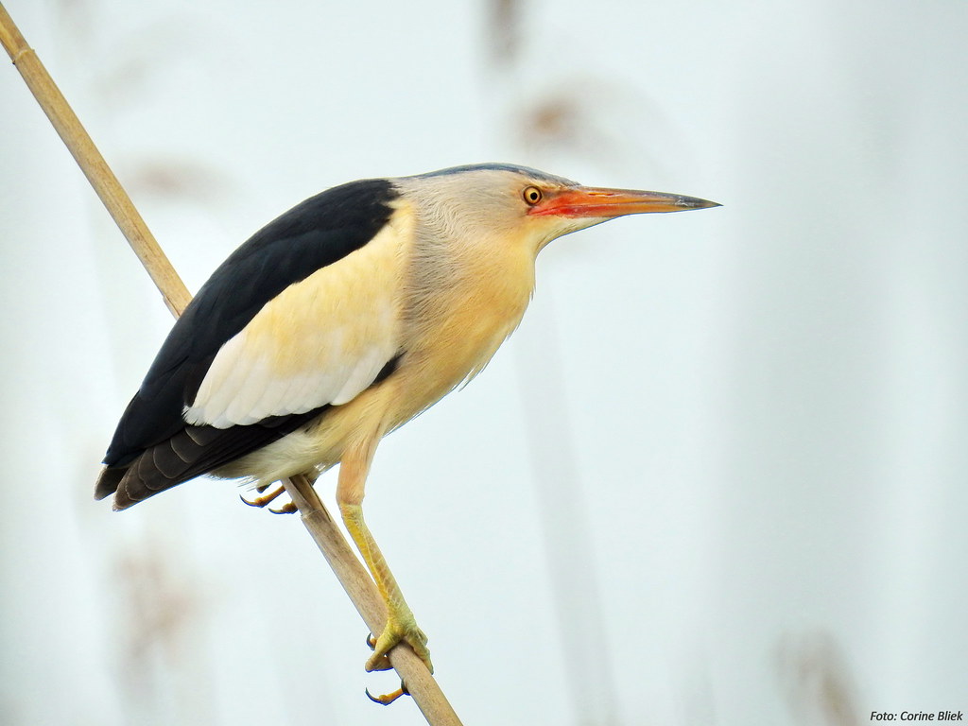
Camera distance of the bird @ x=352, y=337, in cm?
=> 46.3 centimetres
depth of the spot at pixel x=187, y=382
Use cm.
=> 46.7 centimetres
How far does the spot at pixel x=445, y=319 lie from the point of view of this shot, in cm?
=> 47.0 centimetres
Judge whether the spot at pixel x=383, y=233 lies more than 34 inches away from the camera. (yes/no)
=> no
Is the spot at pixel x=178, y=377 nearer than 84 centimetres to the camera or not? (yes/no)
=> yes
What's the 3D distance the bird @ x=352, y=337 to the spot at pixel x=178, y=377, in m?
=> 0.059 metres
